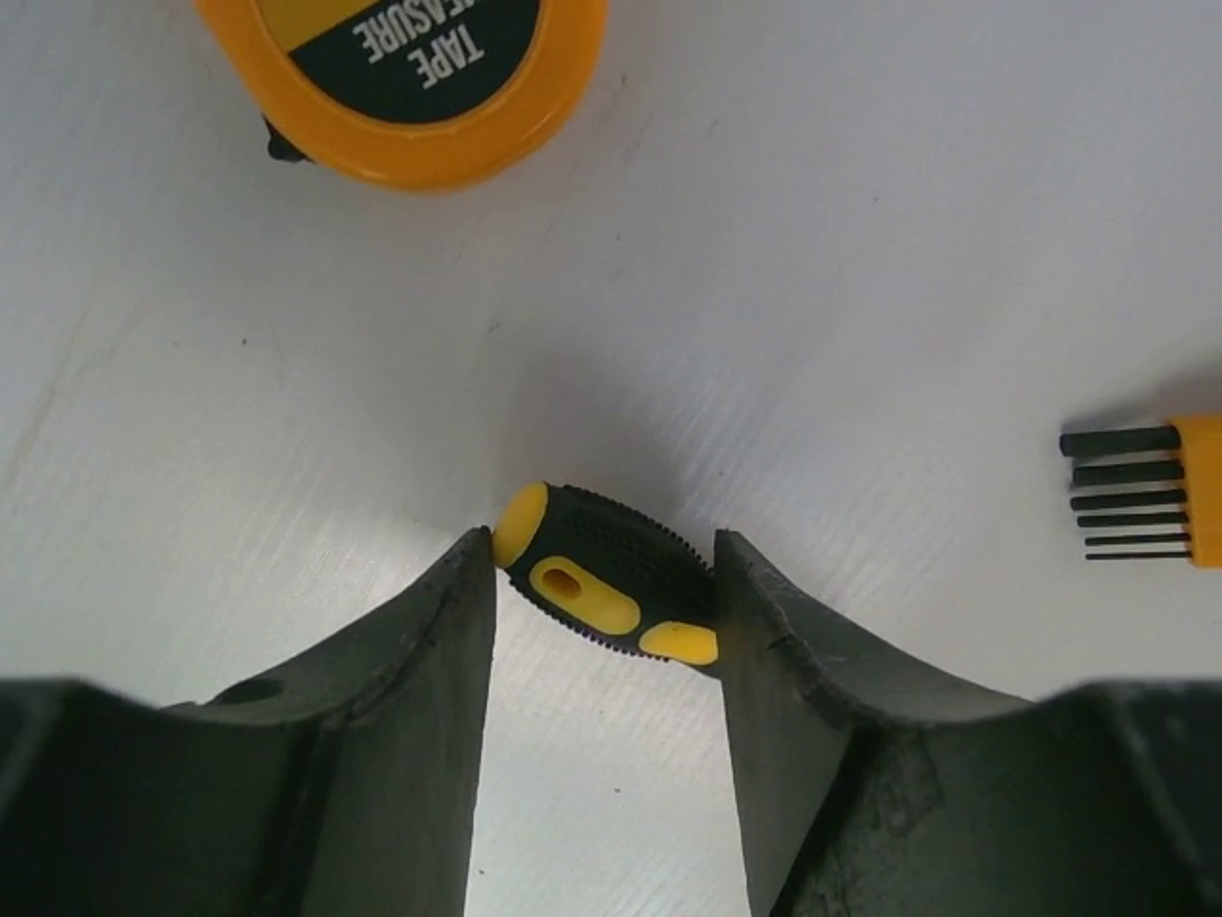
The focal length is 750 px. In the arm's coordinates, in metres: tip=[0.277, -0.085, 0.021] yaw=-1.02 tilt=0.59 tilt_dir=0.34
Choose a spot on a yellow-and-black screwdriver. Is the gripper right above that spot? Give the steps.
Yellow-and-black screwdriver: pixel (608, 572)
Going straight down, the gripper lands at: (605, 552)
Error right in the picture ≈ -0.001 m
Error up in the picture ≈ 0.002 m
Picture right, in the arm's axes = (cos(yaw), sin(yaw)) = (cos(-1.02), sin(-1.02)) = (0.523, -0.852)
Picture up, in the arm's axes = (-sin(yaw), cos(yaw)) = (0.852, 0.523)
Move = error right * picture right + error up * picture up = -0.001 * (0.523, -0.852) + 0.002 * (0.852, 0.523) = (0.001, 0.002) m
New position = tip + move = (0.277, -0.085) + (0.001, 0.002) = (0.278, -0.083) m
Distance to move = sqrt(0.001^2 + 0.002^2) = 0.002 m
Lined up (within 0.02 m)? 0.002 < 0.02, so yes
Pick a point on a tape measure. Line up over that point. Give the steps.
Tape measure: pixel (405, 94)
Going straight down, the gripper lands at: (605, 552)
Error right in the picture ≈ -0.031 m
Error up in the picture ≈ 0.082 m
Picture right, in the arm's axes = (cos(yaw), sin(yaw)) = (cos(-1.02), sin(-1.02)) = (0.523, -0.852)
Picture up, in the arm's axes = (-sin(yaw), cos(yaw)) = (0.852, 0.523)
Move = error right * picture right + error up * picture up = -0.031 * (0.523, -0.852) + 0.082 * (0.852, 0.523) = (0.054, 0.069) m
New position = tip + move = (0.277, -0.085) + (0.054, 0.069) = (0.331, -0.016) m
Distance to move = sqrt(0.054^2 + 0.069^2) = 0.088 m
Lined up already (within 0.02 m)? 0.088 >= 0.02, so no
